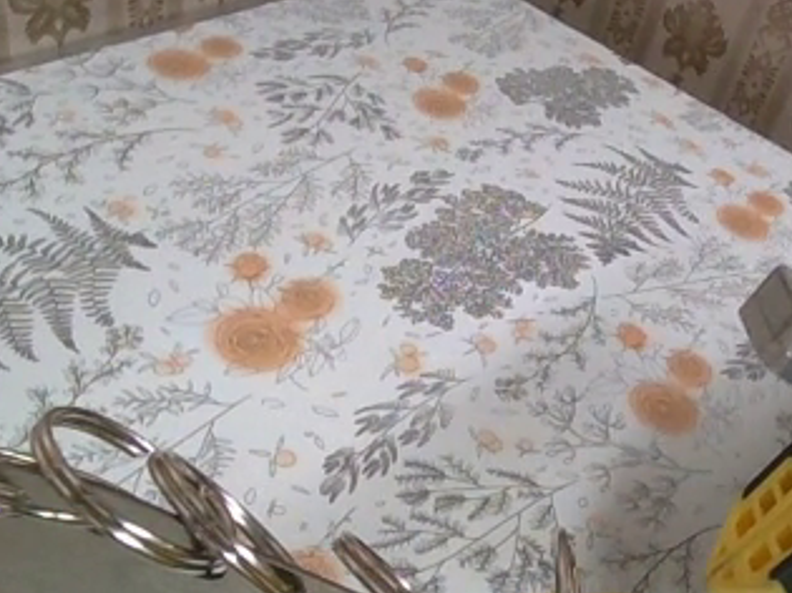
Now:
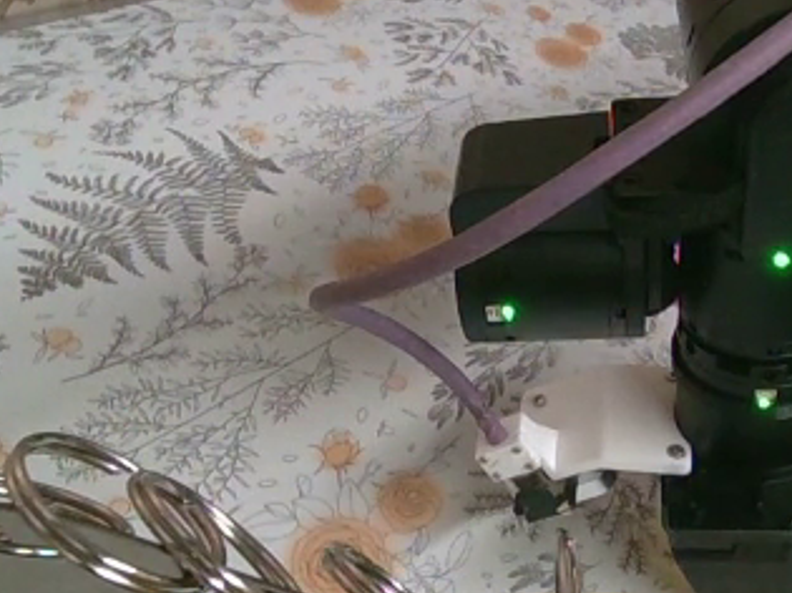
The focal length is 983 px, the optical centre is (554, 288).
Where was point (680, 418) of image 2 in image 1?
moved
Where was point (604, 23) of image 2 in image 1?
[481, 70]
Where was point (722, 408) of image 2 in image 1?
moved
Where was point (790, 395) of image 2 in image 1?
moved
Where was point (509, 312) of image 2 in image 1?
moved
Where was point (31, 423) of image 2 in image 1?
out of view
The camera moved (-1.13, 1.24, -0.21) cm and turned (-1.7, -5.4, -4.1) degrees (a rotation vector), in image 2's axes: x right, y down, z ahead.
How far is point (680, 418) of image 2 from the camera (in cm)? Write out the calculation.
Match in image 1: it moved, so can't triangulate
Estimated depth: about 35.0 cm
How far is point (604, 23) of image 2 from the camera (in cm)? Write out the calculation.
Match in image 1: (481, 70)
Lens distortion: small
Corrected for the turn = (481, 70) rotated by (1.7, 5.4, 4.1) degrees = (590, 38)
Shift in y = 38 - 23 = 15 px
Pixels from centre = 38 - 288 = -250 px
Depth = (focal length * move down - pixels from centre * move ahead) / shift = (983 * 1.24 - (-250) * (-0.21)) / 15 = (1218.92 - 52.5) / 15 = 1166.42 / 15 = 77.8 cm
